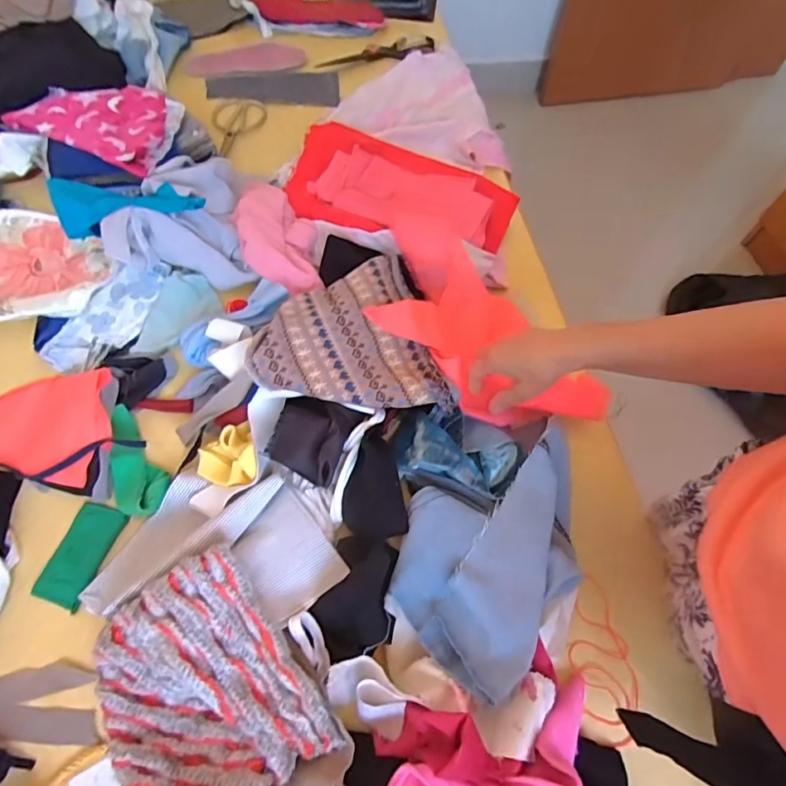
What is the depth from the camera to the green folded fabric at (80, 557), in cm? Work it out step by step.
Edge pixels: (108, 506), (52, 604)
True size across the line of sight ~ 12.1 cm
Size in the image = sqrt((108 - 52)**2 + (604 - 506)**2) = 113 px
Focal length ~ 480 px
Distance = focal length * true size / size in the image = 480 * 12.1 / 113 = 51.4 cm
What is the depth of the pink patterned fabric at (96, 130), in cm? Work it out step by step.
Edge pixels: (3, 115), (152, 170)
True size across the line of sight ~ 23.2 cm
Size in the image = sqrt((152 - 3)**2 + (170 - 115)**2) = 159 px
Distance = focal length * true size / size in the image = 480 * 23.2 / 159 = 70.0 cm
